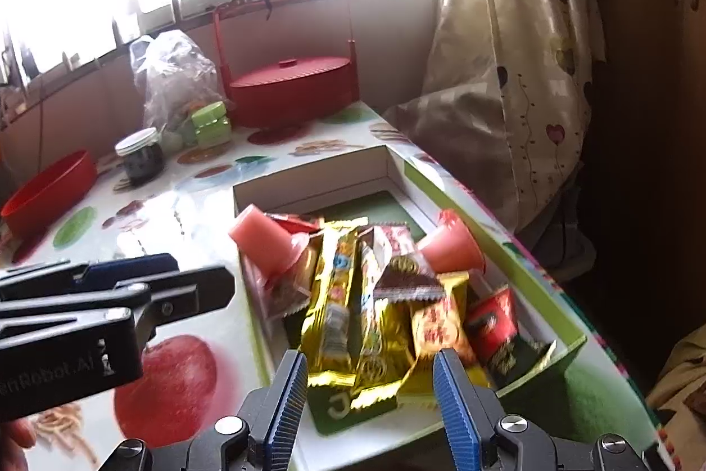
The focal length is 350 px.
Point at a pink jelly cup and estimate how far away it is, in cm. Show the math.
Position in the image: (261, 239)
Edge pixels: (233, 223), (296, 262)
Apparent size = sqrt((296 - 233)**2 + (262 - 223)**2) = 74 px
True size ~ 4.7 cm
Distance = focal length * true size / apparent size = 350 * 4.7 / 74 = 22.2 cm
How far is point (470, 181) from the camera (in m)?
0.637
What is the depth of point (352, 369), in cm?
17.3
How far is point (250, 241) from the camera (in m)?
0.207
